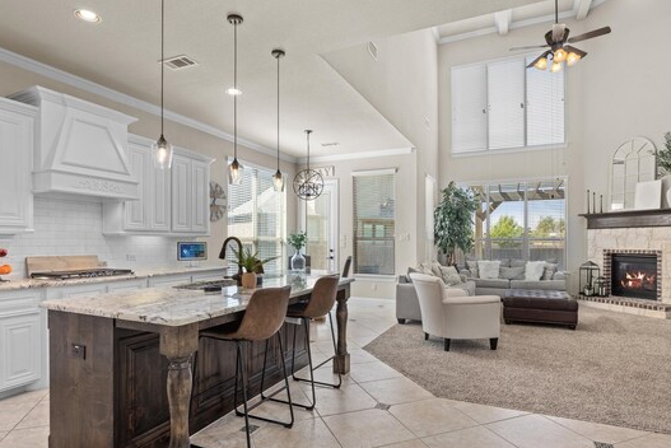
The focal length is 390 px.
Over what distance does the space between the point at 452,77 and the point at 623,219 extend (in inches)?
209

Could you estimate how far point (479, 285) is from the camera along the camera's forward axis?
797 centimetres

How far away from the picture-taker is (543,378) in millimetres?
3502

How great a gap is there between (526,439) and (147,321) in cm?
239

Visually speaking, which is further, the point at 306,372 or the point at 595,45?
the point at 595,45

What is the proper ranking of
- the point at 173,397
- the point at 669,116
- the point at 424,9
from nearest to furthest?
1. the point at 173,397
2. the point at 424,9
3. the point at 669,116

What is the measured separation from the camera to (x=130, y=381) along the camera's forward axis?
2096 mm

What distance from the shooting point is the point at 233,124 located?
5.91 metres

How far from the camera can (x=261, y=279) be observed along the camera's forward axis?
3.46 meters

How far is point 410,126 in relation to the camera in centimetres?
721

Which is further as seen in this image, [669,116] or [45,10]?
[669,116]

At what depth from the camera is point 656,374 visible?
359 centimetres

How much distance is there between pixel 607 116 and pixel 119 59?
29.6 feet

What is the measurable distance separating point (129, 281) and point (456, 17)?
154 inches

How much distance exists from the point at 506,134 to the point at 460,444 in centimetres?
883

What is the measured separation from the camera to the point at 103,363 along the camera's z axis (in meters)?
2.02

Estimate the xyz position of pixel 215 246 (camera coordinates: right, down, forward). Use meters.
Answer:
(-1.88, 0.36, 6.09)

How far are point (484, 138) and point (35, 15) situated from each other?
29.8 ft

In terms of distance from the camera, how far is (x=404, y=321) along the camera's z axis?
5.80 metres

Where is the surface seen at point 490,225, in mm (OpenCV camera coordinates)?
(3834, 61, 9480)

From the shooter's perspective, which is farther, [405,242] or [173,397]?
[405,242]

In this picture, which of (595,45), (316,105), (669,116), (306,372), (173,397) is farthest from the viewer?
(595,45)

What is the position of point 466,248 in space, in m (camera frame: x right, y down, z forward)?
(2.90, 0.56, 8.46)
